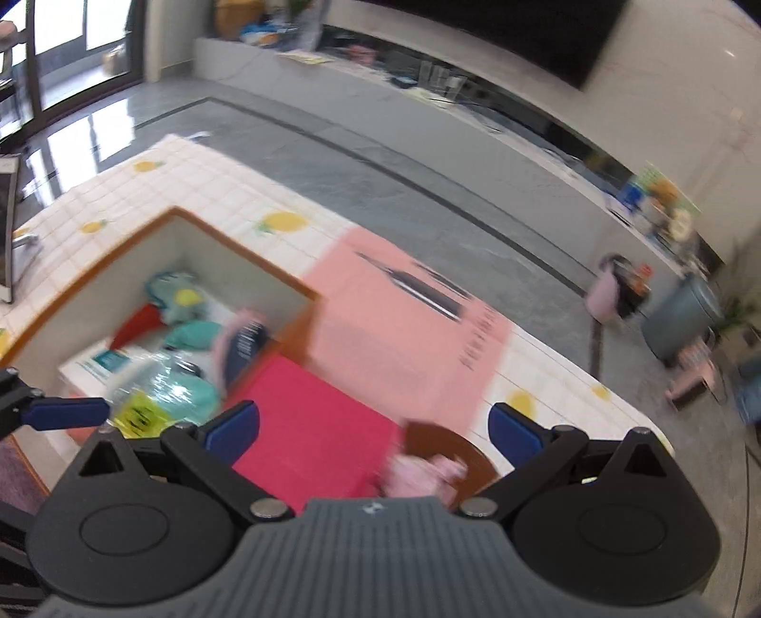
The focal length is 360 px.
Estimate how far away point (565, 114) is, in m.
1.249
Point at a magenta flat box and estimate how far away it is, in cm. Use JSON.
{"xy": [309, 423], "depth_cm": 24.6}
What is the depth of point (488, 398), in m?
0.430
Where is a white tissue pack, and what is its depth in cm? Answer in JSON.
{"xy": [110, 362], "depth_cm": 29.1}
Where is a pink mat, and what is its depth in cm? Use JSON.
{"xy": [409, 333], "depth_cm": 45.4}
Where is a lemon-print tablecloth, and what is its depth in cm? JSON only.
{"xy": [547, 362], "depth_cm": 48.4}
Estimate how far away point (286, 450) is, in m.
0.230
